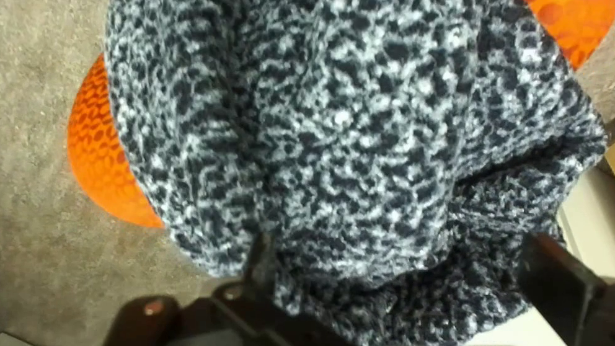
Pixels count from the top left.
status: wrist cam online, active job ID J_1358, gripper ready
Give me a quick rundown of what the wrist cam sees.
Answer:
A crumpled, fuzzy black-and-white fabric fills most of the view. Smooth orange surfaces with a dotted pattern stick out from behind it at the left and top right, over a grey-brown surface. Dark gripper fingers are visible along the bottom and right edges.
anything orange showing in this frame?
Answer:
Yes, at the left and top right.
i need the depth for the point at column 106, row 162
Answer in cm. Just the number.
Answer:
39.8
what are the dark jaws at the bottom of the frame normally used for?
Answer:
Gripping and holding objects
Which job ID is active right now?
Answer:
The active job ID is J_1358.
